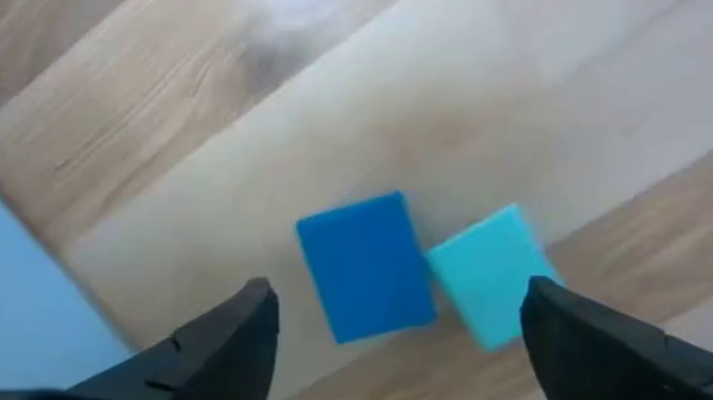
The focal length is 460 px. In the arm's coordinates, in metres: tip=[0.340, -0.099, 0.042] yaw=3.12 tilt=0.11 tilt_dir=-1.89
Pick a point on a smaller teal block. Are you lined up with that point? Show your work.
Smaller teal block: pixel (490, 274)
Going straight down, the gripper lands at: (390, 273)
Error right in the image ≈ 0.029 m
Error up in the image ≈ -0.001 m
Image right, in the arm's axes = (cos(yaw), sin(yaw)) = (cos(3.12), sin(3.12)) = (-1.000, 0.022)
Image up, in the arm's axes = (-sin(yaw), cos(yaw)) = (-0.022, -1.000)
Move = error right · image right + error up · image up = 0.029 · (-1.000, 0.022) + (-0.001) · (-0.022, -1.000) = (-0.029, 0.002) m
Target = tip + move = (0.340, -0.099) + (-0.029, 0.002) = (0.311, -0.097) m
Distance to move = √((-0.029)² + 0.002²) = 0.029 m
Lined up (within 0.02 m)? 0.029 ≥ 0.02, so no
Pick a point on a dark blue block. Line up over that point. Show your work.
Dark blue block: pixel (364, 266)
Going straight down, the gripper lands at: (390, 273)
Error right in the image ≈ -0.008 m
Error up in the image ≈ 0.002 m
Image right, in the arm's axes = (cos(yaw), sin(yaw)) = (cos(3.12), sin(3.12)) = (-1.000, 0.022)
Image up, in the arm's axes = (-sin(yaw), cos(yaw)) = (-0.022, -1.000)
Move = error right · image right + error up · image up = -0.008 · (-1.000, 0.022) + 0.002 · (-0.022, -1.000) = (0.008, -0.002) m
Target = tip + move = (0.340, -0.099) + (0.008, -0.002) = (0.348, -0.101) m
Distance to move = √(0.008² + (-0.002)²) = 0.008 m
Already lined up (within 0.02 m)? 0.008 < 0.02, so yes
